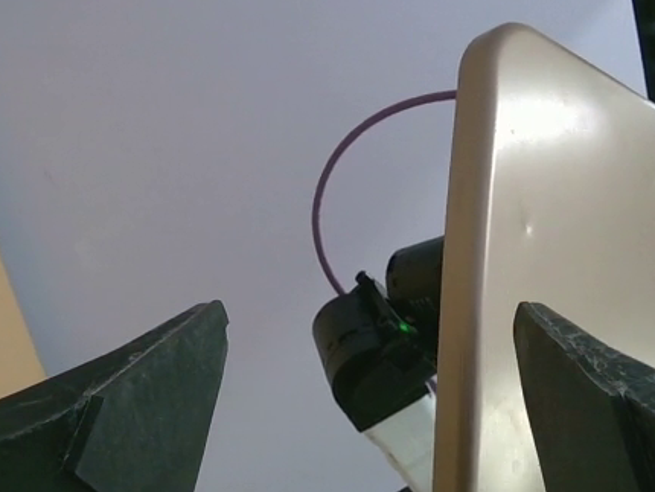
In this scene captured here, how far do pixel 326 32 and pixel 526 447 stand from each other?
2.404 feet

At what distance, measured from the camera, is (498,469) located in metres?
0.157

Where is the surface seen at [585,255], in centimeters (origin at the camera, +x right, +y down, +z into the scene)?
(8.7, 0.3, 19.2)

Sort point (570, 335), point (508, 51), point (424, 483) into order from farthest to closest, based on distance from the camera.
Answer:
point (424, 483), point (508, 51), point (570, 335)

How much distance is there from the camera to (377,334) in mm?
381

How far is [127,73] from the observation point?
78.7 centimetres

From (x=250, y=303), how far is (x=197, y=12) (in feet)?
1.272

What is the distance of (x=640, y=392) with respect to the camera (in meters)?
0.082

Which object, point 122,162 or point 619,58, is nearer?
point 122,162

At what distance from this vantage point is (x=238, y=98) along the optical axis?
2.639 feet

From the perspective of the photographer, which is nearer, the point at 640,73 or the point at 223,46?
the point at 223,46

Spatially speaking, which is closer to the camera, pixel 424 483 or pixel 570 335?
pixel 570 335

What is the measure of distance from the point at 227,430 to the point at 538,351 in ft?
2.587

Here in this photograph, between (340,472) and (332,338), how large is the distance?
557 mm

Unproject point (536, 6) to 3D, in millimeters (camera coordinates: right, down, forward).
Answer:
(305, -348, 837)

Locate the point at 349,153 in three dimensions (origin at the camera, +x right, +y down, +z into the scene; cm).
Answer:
(3.2, -12.8, 82.9)

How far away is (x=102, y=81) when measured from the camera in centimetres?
78.4

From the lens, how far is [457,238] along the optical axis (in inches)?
6.76

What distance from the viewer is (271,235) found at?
2.717 feet

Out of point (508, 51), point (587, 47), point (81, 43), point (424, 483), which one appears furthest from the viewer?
point (587, 47)

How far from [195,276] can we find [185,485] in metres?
0.712

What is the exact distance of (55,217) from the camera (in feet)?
2.604
